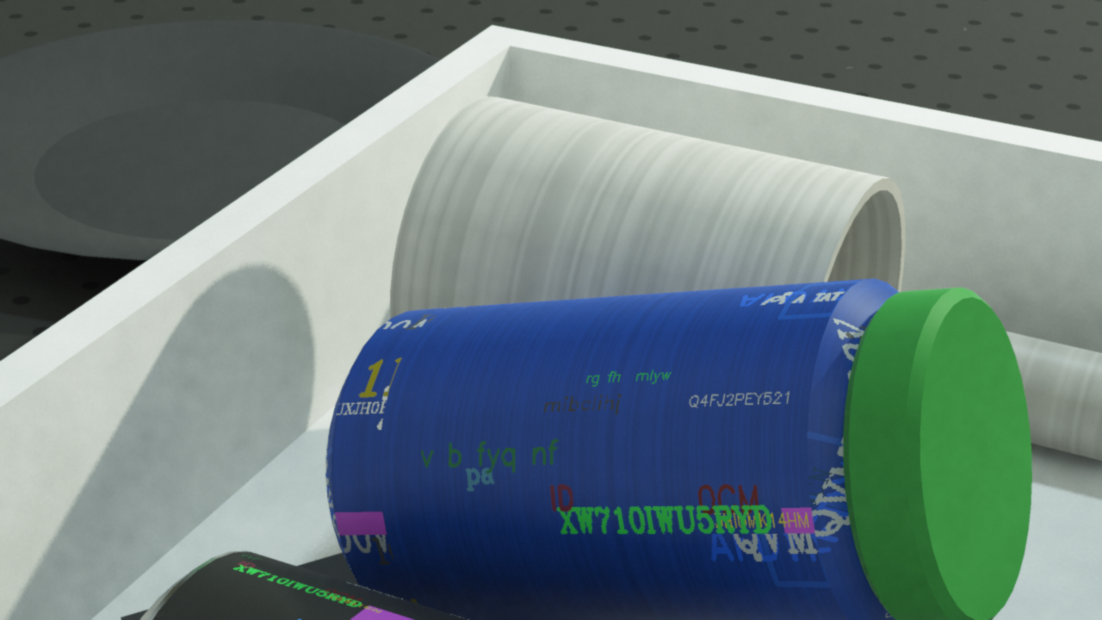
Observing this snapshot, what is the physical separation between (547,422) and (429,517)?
0.112 ft

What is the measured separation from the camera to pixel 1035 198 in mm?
607

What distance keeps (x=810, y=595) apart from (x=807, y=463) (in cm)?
2.7

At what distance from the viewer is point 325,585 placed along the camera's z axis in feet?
1.352

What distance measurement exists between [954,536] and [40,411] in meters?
0.208

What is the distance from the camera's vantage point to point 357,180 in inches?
23.33

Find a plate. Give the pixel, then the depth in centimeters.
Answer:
(172, 124), 78.2 centimeters

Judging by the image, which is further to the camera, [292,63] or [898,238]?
[292,63]

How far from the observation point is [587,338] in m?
0.430

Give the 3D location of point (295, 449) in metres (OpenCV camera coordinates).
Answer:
(-0.070, 0.038, 0.589)

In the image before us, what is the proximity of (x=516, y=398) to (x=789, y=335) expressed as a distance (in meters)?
0.058

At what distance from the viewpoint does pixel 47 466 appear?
0.489 m

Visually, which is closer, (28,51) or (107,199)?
(107,199)

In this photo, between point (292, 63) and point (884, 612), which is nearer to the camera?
point (884, 612)

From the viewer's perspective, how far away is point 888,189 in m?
0.529

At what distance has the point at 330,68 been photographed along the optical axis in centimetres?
81.0

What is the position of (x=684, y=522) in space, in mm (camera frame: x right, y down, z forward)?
(25, 40, 406)

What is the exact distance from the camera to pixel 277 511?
562 mm
